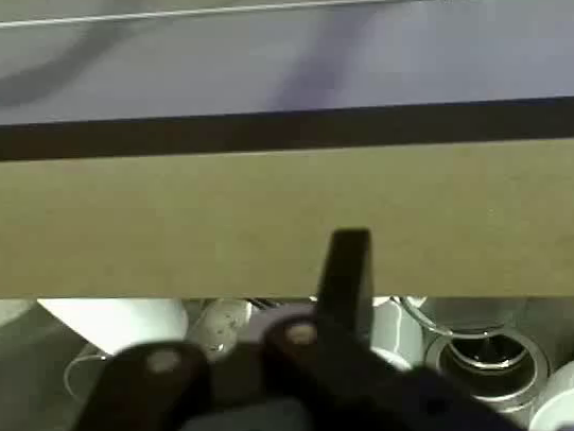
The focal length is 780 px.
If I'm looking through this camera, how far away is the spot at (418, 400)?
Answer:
9.3 centimeters
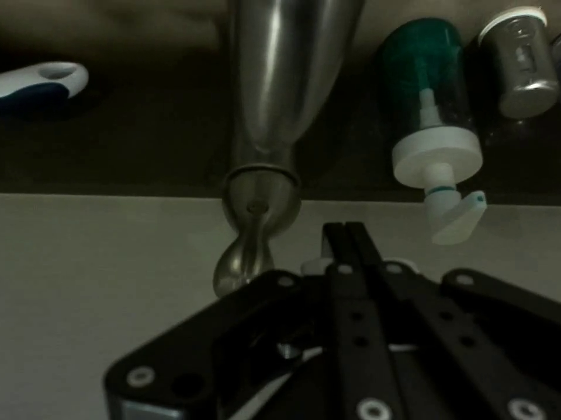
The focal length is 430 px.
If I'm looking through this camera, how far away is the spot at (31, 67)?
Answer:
33.6 centimeters
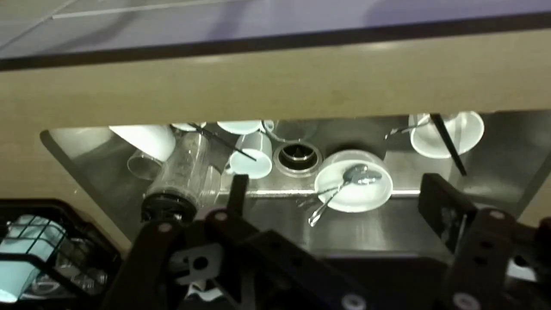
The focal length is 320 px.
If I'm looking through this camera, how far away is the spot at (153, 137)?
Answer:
53.2 centimeters
